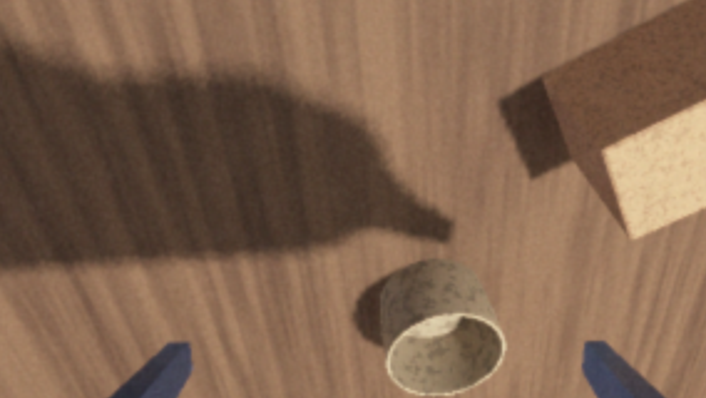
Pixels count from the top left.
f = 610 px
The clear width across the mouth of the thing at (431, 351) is 43 mm.
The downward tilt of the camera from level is 56°.
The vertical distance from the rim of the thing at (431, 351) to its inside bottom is 29 mm.
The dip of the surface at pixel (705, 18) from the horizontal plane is 90°.
